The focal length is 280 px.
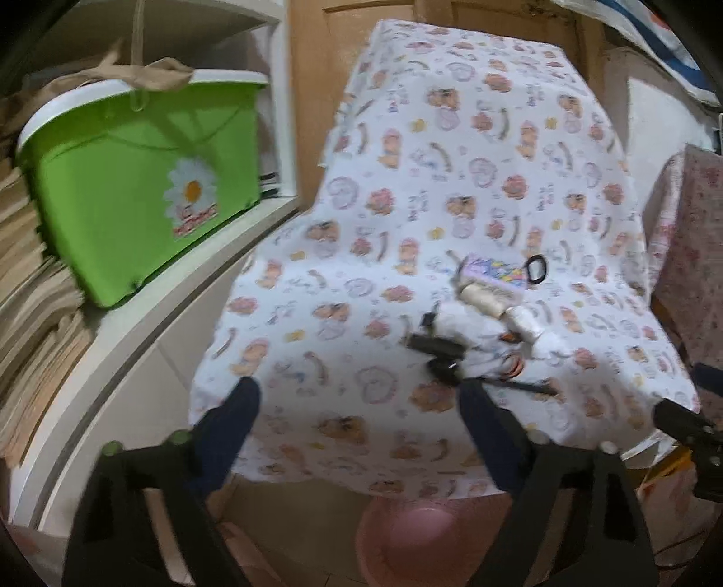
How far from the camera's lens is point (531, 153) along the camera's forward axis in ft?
0.805

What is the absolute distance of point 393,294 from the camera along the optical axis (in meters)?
0.298

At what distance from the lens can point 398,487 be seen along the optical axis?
0.817 ft

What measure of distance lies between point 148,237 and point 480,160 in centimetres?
42.4

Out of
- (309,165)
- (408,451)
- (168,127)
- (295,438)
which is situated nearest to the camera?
(408,451)

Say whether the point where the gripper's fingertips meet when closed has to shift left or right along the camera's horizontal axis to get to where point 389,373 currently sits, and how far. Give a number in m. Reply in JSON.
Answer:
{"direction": "right", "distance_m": 0.024}

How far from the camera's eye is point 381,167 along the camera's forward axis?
0.276 metres

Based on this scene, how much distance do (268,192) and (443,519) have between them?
776 mm

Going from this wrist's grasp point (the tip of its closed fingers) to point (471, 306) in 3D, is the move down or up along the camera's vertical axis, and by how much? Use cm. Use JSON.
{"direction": "up", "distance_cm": 3.3}

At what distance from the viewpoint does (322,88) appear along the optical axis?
514 mm

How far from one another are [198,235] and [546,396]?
0.488 metres

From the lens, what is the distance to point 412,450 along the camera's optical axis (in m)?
0.176

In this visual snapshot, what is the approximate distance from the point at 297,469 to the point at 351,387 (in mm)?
154

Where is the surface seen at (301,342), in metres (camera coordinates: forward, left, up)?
(0.245, 0.052, -0.034)

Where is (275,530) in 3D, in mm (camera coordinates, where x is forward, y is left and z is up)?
(403, 170, -460)

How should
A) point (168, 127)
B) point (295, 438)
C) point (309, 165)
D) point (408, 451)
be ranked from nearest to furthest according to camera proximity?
point (408, 451), point (295, 438), point (168, 127), point (309, 165)

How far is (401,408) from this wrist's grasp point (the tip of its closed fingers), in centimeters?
7.6

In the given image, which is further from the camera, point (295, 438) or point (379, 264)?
point (379, 264)

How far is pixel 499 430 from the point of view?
76 millimetres

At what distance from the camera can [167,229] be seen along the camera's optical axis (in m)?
0.310

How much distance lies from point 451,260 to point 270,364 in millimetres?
241

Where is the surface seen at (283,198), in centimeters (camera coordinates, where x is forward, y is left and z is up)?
(55.1, 16.3, 22.8)

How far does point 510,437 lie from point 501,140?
12.32 inches

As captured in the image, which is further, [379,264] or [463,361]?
[379,264]

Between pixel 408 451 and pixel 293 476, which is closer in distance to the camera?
pixel 408 451

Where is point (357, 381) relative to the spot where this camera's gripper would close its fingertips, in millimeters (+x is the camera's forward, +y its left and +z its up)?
(78, 1, -25)

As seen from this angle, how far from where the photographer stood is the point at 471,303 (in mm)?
269
